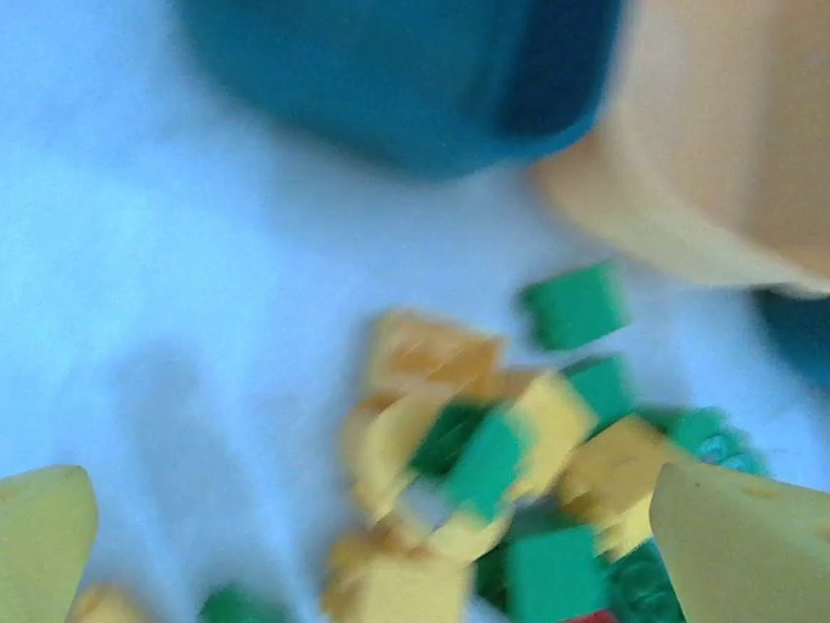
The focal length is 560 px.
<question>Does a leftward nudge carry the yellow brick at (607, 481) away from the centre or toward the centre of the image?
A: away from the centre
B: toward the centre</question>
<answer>B</answer>
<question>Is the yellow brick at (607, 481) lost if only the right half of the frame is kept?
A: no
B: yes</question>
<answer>A</answer>
